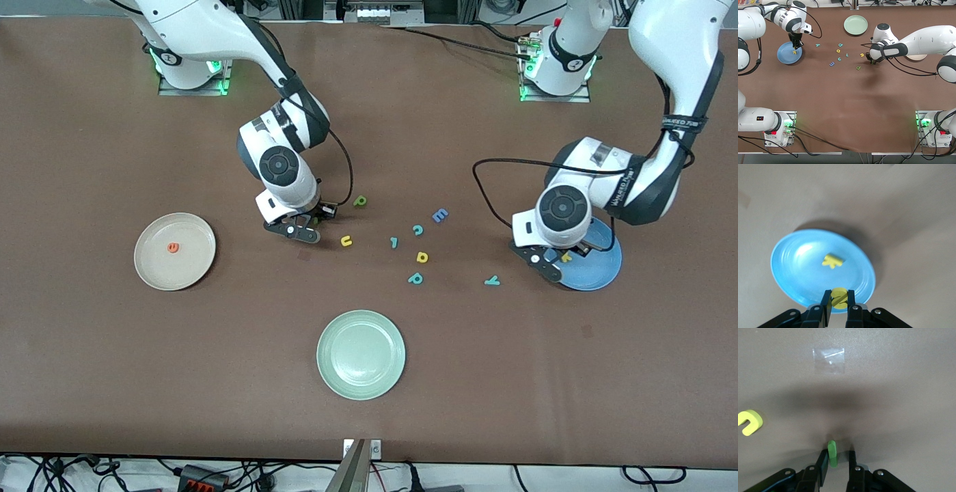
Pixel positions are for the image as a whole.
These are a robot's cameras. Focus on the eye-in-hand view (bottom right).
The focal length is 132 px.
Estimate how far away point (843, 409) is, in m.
0.142
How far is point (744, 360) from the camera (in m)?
0.129
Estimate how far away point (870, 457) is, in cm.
15.8
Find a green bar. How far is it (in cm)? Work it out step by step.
Location: (832, 453)
Edge pixels: (831, 440), (833, 467)
Apparent size = √((833 - 831)² + (467 - 440)²) = 27 px
Actual size ≈ 3.3 cm
Distance = focal length · actual size / apparent size = 132 · 3.3 / 27 = 16.1 cm
